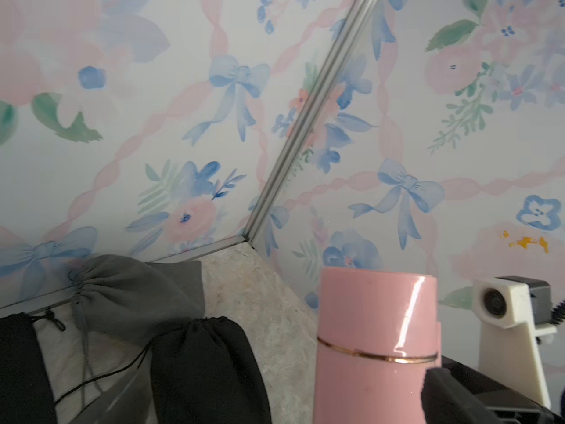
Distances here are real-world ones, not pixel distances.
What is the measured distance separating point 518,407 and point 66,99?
0.495 meters

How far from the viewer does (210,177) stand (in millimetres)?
624

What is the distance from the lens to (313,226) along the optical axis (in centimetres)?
78.3

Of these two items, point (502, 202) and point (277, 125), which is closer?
point (502, 202)

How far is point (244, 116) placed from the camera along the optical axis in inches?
23.30

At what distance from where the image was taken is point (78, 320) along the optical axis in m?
0.408

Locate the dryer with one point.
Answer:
(373,355)

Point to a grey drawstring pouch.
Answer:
(135,295)

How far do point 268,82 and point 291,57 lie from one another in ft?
0.222

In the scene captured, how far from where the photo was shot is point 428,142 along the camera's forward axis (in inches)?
23.50

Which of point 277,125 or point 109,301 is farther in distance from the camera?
point 277,125

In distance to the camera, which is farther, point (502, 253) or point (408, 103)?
point (408, 103)

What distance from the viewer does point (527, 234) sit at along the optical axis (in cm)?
52.2

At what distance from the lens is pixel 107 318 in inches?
16.34

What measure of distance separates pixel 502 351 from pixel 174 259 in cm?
61.4

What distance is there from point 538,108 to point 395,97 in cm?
24.1

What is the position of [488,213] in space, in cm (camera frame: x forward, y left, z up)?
(55.3, -39.2, -0.3)

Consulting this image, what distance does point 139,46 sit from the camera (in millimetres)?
377

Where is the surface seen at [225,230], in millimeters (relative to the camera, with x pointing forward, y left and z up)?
(799, 154, -48)
